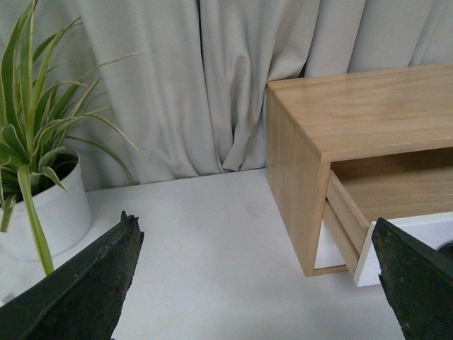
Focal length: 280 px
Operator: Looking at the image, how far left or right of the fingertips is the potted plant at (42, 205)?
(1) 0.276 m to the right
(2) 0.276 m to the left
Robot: 2
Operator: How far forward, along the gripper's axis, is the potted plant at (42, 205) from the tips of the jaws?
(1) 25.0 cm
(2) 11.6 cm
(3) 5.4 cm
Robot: 1
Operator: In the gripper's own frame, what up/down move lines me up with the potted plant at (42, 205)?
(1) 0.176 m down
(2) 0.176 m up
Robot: 1
